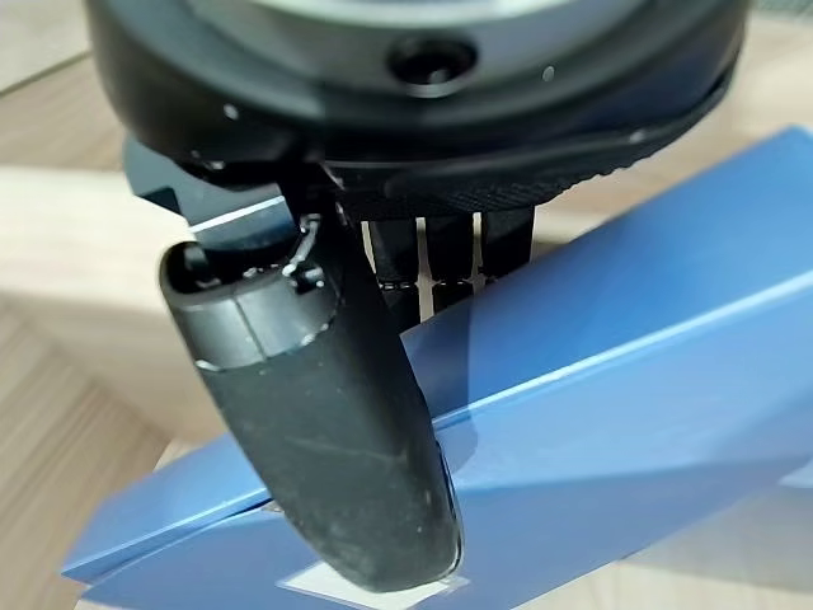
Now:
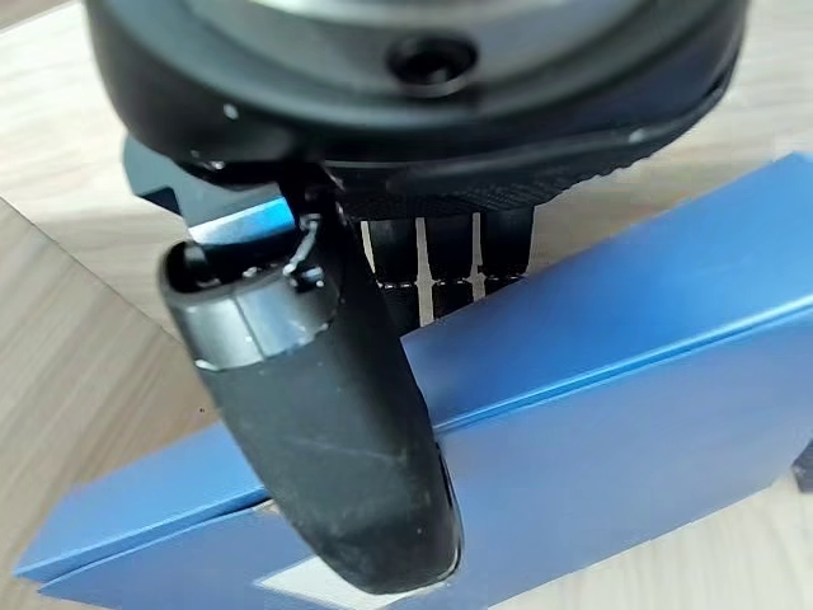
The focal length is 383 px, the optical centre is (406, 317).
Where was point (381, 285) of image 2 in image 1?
on the gripper
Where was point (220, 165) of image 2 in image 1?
on the gripper
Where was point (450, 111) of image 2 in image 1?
on the gripper
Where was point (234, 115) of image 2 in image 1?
on the gripper
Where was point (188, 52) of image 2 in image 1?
on the gripper
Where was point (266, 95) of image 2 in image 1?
on the gripper
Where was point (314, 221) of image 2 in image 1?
on the gripper
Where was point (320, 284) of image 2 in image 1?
on the gripper
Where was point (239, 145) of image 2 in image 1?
on the gripper
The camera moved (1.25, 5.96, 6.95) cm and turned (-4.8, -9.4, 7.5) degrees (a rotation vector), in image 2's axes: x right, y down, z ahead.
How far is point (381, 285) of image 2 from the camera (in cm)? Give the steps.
In image 1: it moves with the camera, so can't triangulate
Depth: about 12.8 cm
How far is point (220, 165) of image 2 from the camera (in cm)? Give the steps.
In image 1: it moves with the camera, so can't triangulate
Depth: about 5.6 cm
